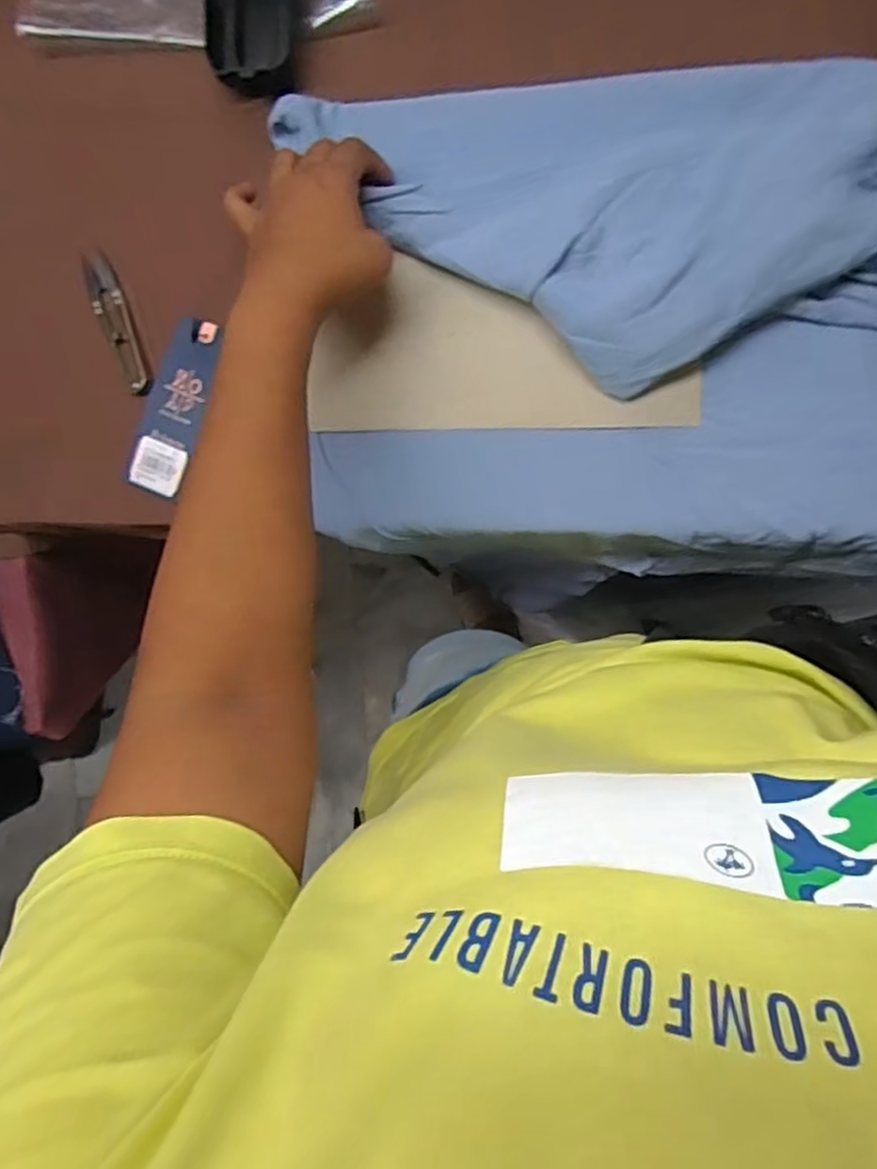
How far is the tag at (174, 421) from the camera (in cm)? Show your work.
Edges: (199, 321), (150, 493)
Actual size: about 12.5 cm
Size in the image = sqrt((199 - 150)^2 + (493 - 321)^2) = 179 px
Focal length: about 700 px
Distance = focal length * actual size / size in the image = 700 * 12.5 / 179 = 48.9 cm
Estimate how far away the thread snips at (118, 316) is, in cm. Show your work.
Edges: (87, 255), (147, 394)
Actual size: about 10.5 cm
Size in the image = sqrt((147 - 87)^2 + (394 - 255)^2) = 151 px
Distance = focal length * actual size / size in the image = 700 * 10.5 / 151 = 48.7 cm
